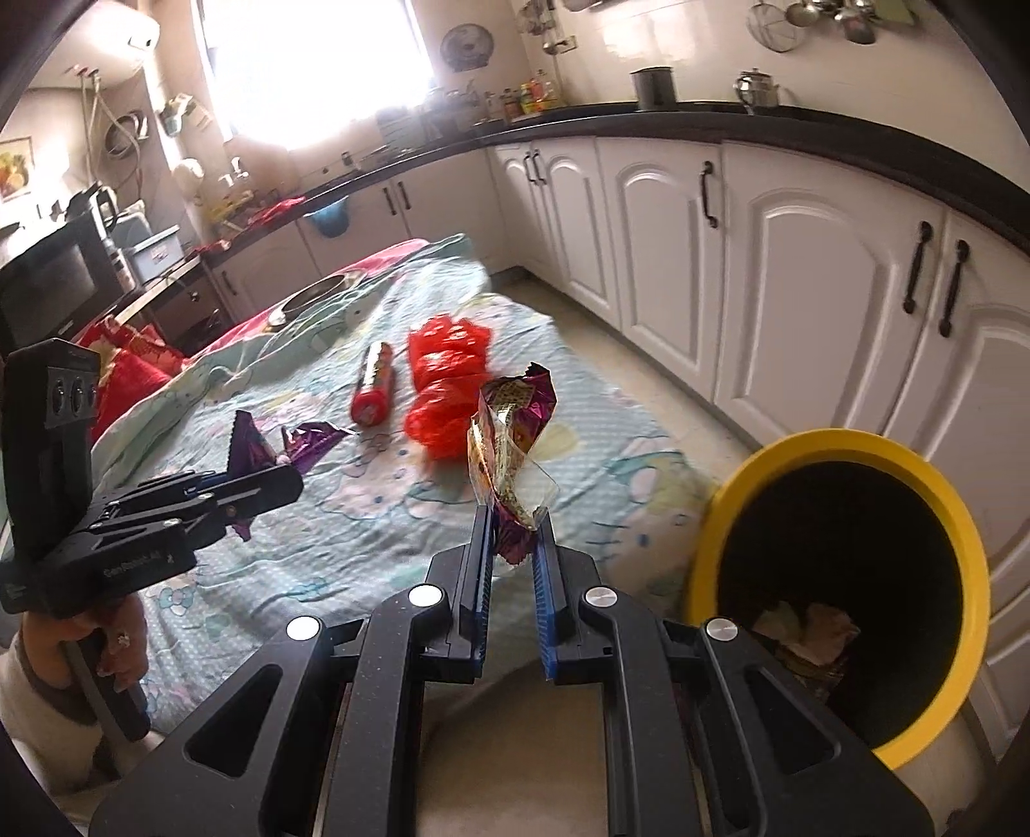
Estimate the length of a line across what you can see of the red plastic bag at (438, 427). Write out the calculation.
True size: about 5.4 cm
Endpoints: (430, 455), (453, 378)
Apparent size = sqrt((453 - 430)^2 + (455 - 378)^2) = 80 px
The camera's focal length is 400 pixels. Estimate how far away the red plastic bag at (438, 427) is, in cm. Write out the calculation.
Distance from the camera = focal length * true size / apparent size = 400 * 5.4 / 80 = 27.0 cm
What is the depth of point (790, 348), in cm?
55.6
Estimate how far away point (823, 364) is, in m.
0.49
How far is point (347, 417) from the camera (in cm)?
33.2
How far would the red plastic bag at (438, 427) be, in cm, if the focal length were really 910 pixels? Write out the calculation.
Distance from the camera = focal length * true size / apparent size = 910 * 5.4 / 80 = 61.4 cm
